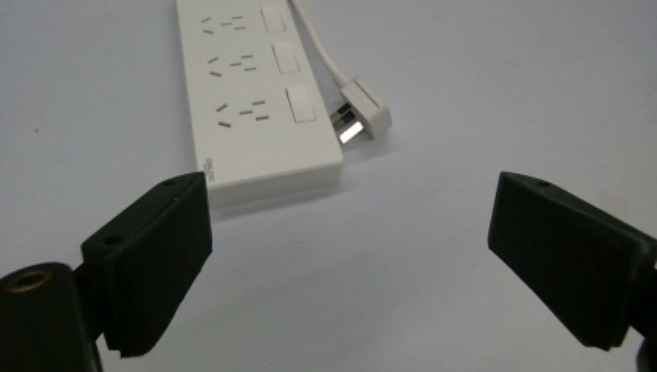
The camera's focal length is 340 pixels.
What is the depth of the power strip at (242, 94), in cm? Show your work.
Physical span: about 8.4 cm
Endpoints: (189, 105), (316, 81)
Span in pixels = sqrt((316 - 189)^2 + (105 - 81)^2) = 129 px
Distance from the camera = focal length * physical span / span in pixels = 340 * 8.4 / 129 = 22.1 cm
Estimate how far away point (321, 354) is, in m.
0.171
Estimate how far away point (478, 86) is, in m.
0.278
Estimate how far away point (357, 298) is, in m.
0.186
